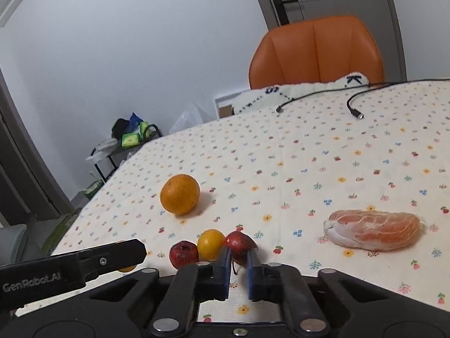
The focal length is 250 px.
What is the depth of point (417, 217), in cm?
14.7
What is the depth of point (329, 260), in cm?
16.3
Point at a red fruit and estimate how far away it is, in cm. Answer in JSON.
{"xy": [183, 253], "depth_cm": 18.7}
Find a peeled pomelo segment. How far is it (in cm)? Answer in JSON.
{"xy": [371, 230], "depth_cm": 14.6}
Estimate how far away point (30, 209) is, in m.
2.47
